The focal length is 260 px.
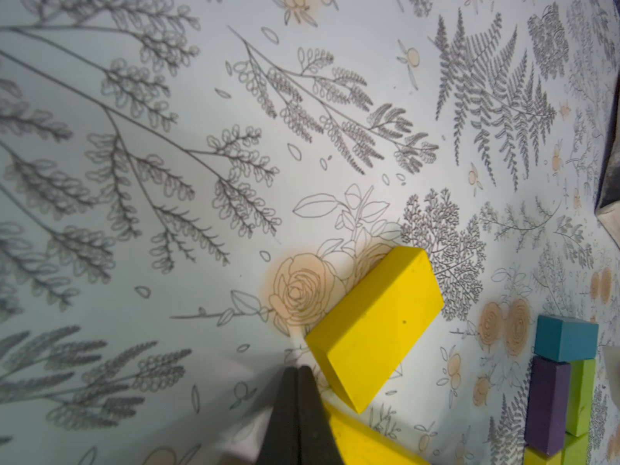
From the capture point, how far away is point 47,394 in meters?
0.060

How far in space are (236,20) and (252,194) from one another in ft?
0.169

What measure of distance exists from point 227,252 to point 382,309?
61mm

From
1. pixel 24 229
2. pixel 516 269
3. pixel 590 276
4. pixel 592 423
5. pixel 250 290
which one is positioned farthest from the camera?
pixel 592 423

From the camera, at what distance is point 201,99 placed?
0.077m

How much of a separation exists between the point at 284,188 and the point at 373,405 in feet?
0.329

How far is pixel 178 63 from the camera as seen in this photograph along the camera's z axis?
0.240ft

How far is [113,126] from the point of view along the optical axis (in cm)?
6.5

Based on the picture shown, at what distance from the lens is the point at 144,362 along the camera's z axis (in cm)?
7.1

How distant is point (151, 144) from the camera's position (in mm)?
70

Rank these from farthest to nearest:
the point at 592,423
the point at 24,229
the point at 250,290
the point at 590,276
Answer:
1. the point at 592,423
2. the point at 590,276
3. the point at 250,290
4. the point at 24,229

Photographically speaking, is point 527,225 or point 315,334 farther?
point 527,225

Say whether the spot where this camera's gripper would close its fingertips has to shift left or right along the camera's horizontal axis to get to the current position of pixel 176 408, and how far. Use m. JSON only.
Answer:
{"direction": "left", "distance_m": 0.034}

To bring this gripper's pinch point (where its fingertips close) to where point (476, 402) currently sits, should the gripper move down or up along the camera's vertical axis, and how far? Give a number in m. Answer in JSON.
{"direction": "down", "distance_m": 0.050}

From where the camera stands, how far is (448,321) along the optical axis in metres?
0.152

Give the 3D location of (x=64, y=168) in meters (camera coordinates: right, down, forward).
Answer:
(-0.060, -0.015, 0.060)

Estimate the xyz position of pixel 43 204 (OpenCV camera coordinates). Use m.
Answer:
(-0.064, -0.006, 0.058)

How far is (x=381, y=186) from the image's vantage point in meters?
0.120

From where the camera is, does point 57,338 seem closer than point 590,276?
Yes

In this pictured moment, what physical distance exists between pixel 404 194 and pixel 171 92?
0.339ft

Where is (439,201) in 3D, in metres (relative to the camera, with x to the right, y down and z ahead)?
(0.068, -0.015, 0.143)

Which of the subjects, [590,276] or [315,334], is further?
[590,276]

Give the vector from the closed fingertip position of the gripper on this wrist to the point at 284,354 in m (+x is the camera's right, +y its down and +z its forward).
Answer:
(-0.003, -0.008, 0.001)

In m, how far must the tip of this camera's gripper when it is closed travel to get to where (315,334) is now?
0.016

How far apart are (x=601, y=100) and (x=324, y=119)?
1.144 feet

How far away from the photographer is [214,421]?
0.271 feet

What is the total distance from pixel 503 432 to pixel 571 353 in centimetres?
8.5
